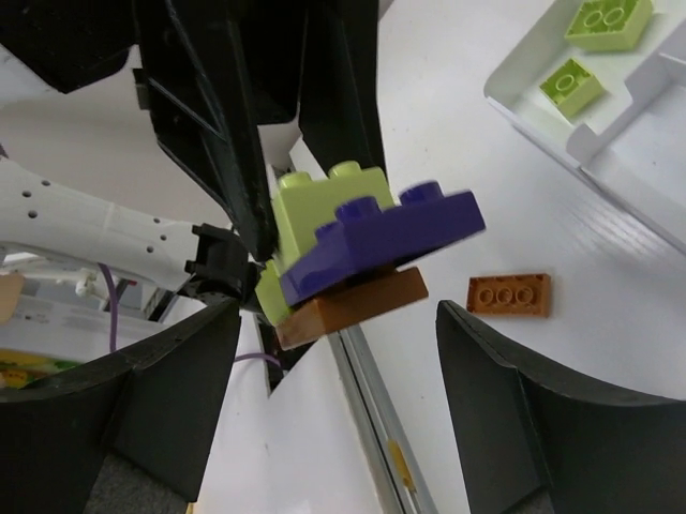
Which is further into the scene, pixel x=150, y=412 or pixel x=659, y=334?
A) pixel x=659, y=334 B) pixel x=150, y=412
A

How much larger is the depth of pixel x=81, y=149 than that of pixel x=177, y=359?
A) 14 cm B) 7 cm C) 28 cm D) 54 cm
D

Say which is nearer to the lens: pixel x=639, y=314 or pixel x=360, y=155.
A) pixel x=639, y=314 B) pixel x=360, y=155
B

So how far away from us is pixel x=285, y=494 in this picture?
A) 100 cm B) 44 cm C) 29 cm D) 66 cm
B

